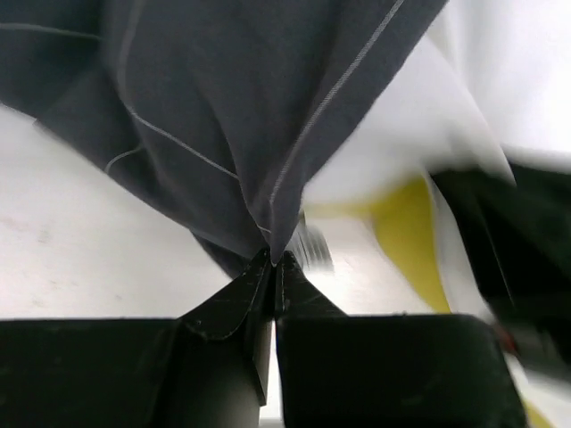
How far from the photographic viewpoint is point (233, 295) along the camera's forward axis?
92 millimetres

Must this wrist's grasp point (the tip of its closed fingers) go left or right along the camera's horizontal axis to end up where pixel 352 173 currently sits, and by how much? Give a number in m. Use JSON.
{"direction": "right", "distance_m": 0.049}

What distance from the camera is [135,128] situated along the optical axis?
0.664ft

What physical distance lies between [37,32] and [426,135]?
0.738 feet

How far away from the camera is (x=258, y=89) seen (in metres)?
0.168

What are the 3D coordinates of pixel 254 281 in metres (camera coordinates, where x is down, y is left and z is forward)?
(0.019, 0.010, 0.104)

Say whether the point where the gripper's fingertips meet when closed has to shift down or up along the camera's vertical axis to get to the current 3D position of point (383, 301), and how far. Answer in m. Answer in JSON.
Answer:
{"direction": "down", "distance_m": 0.052}

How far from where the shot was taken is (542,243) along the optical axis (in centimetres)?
12.2

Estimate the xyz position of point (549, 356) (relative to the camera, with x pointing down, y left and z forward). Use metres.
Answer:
(0.049, -0.092, 0.120)

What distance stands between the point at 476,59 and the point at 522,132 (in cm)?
6.9

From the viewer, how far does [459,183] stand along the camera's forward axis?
16.4cm

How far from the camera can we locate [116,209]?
23.9cm

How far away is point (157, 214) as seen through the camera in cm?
24.4

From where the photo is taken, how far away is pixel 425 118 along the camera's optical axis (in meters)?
0.206

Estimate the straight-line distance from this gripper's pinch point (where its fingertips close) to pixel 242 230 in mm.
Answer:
35

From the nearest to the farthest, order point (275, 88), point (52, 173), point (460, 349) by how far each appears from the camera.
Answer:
point (460, 349) → point (275, 88) → point (52, 173)

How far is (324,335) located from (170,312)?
0.257m

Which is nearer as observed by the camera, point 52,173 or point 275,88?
point 275,88

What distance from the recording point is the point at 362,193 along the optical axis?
23.3cm

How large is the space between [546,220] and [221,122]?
146mm

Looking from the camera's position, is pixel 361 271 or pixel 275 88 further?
pixel 361 271

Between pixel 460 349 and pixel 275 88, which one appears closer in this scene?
pixel 460 349

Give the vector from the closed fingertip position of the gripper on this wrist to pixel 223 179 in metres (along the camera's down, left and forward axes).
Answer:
(-0.036, 0.028, 0.034)

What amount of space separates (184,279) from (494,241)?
203 mm

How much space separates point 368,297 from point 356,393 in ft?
0.867

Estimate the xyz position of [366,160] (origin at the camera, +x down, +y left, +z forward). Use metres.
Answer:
(-0.037, -0.050, 0.221)

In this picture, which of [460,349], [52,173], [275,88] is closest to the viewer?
[460,349]
